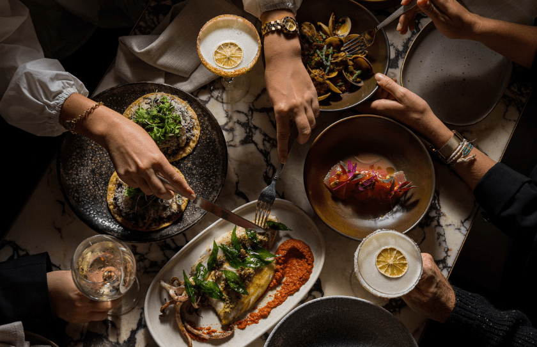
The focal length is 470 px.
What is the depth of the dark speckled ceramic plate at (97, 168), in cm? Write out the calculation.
Edge pixels: (57, 161), (227, 161)
Real span ~ 27.9 cm
Span in pixels = 227 - 57 = 170 px
Depth = focal length * real span / span in pixels = 470 * 27.9 / 170 = 77.1 cm
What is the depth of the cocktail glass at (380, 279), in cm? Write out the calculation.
Edge pixels: (388, 229), (388, 298)
Real span ~ 10.6 cm
Span in pixels = 298 - 229 = 69 px
Depth = focal length * real span / span in pixels = 470 * 10.6 / 69 = 72.2 cm
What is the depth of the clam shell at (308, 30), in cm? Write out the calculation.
Edge pixels: (300, 29), (315, 29)
Real span ~ 2.7 cm
Span in pixels = 315 - 300 = 15 px
Depth = focal length * real span / span in pixels = 470 * 2.7 / 15 = 84.6 cm
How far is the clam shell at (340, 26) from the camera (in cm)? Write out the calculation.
Edge pixels: (343, 16), (342, 37)
Real span ~ 3.6 cm
Span in pixels = sqrt((343 - 342)**2 + (37 - 16)**2) = 21 px
Depth = focal length * real span / span in pixels = 470 * 3.6 / 21 = 80.6 cm
